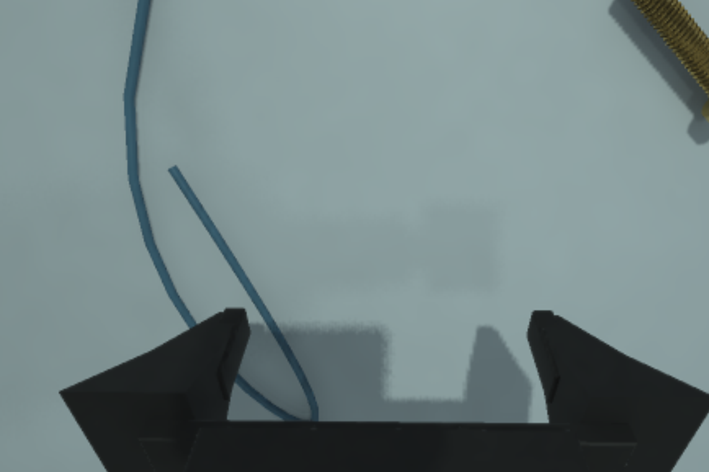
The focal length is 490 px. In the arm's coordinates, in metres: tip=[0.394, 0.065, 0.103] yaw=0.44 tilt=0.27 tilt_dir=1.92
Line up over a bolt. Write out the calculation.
Bolt: pixel (700, 56)
Where the gripper would land: (386, 267)
Gap right in the image ≈ 0.102 m
Gap up in the image ≈ 0.078 m
Image right, in the arm's axes = (cos(yaw), sin(yaw)) = (cos(0.44), sin(0.44)) = (0.905, 0.426)
Image up, in the arm's axes = (-sin(yaw), cos(yaw)) = (-0.426, 0.905)
Move = gap right * image right + gap up * image up = 0.102 * (0.905, 0.426) + 0.078 * (-0.426, 0.905) = (0.059, 0.114) m
Goal = tip + move = (0.394, 0.065) + (0.059, 0.114) = (0.453, 0.179) m
Length of the move = sqrt(0.059^2 + 0.114^2) = 0.128 m
Lined up already (within 0.02 m)? 0.128 >= 0.02, so no
